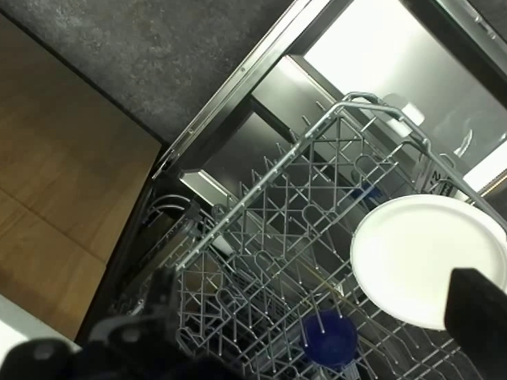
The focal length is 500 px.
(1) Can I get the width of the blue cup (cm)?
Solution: 8 cm, roughly.
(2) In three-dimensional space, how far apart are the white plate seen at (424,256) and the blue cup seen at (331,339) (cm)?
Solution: Straight line: 18 cm.
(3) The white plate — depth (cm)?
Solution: About 59 cm.
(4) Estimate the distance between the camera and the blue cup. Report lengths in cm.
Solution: Depth: 70 cm.
